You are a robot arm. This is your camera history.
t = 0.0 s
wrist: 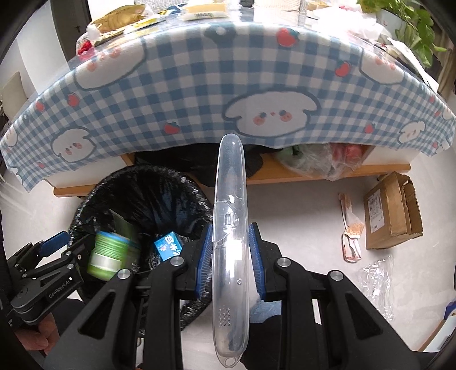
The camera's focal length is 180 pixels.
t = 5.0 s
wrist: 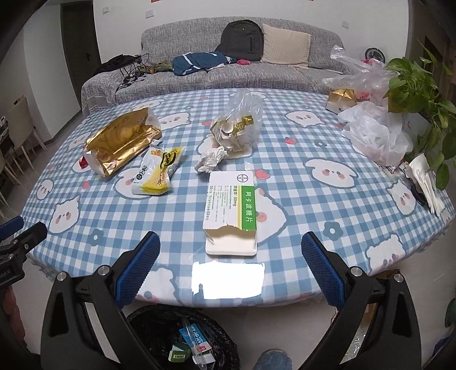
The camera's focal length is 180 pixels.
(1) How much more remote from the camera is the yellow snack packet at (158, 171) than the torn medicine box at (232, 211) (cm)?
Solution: 7.3
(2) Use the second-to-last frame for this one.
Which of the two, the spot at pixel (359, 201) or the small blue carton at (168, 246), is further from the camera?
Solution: spot at pixel (359, 201)
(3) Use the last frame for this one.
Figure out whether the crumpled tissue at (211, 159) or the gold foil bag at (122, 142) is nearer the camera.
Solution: crumpled tissue
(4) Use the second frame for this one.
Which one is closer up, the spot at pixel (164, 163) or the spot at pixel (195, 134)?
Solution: spot at pixel (164, 163)
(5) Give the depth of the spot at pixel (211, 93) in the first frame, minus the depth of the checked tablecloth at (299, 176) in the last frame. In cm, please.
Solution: -9.0
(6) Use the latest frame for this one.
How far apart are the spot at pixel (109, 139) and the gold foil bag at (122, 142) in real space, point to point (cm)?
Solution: 3.7
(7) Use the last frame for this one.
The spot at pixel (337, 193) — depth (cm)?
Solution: 24.8
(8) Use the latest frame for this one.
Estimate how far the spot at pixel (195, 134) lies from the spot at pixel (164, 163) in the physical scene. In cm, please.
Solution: 11.6
